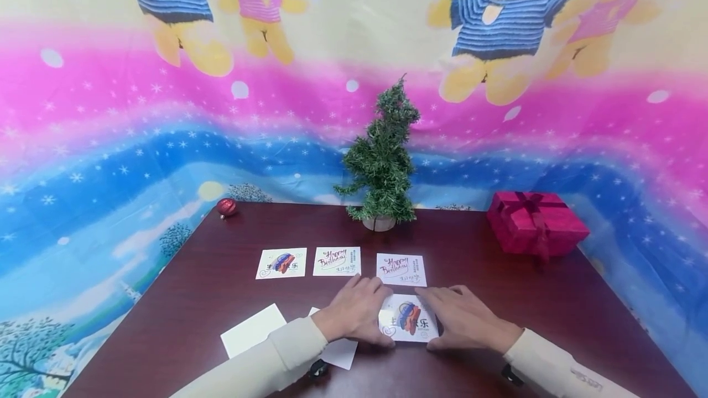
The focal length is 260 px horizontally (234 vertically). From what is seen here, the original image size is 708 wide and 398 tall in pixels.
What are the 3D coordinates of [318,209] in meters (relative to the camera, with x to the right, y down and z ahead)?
(-0.097, 0.036, 0.793)

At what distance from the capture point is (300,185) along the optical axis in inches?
29.25

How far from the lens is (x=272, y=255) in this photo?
0.633 meters

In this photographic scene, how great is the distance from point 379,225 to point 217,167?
490 mm

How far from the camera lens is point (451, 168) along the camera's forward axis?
0.687 m

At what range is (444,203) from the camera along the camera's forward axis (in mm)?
774

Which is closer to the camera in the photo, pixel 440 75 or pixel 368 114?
pixel 440 75

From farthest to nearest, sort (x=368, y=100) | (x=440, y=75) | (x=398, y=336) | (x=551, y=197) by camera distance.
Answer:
(x=551, y=197)
(x=368, y=100)
(x=440, y=75)
(x=398, y=336)

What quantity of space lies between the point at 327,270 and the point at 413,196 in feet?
1.149

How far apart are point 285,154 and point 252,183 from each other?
15.8cm

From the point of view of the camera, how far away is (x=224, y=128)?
2.014 ft

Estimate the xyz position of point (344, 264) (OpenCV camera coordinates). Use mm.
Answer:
(-12, 172, 612)

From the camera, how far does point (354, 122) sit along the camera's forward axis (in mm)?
615

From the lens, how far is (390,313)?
48.0 centimetres

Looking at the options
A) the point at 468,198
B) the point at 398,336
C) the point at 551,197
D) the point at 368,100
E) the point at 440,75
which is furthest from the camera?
the point at 468,198

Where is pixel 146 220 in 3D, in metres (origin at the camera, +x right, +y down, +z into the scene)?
(-0.443, 0.051, 0.565)

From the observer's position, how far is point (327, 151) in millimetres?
689

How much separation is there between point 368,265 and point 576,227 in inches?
18.49

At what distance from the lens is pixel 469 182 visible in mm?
732

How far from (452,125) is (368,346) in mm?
524

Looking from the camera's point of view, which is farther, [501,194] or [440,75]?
[501,194]

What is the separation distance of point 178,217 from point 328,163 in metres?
0.415

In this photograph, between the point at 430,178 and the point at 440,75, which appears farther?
the point at 430,178
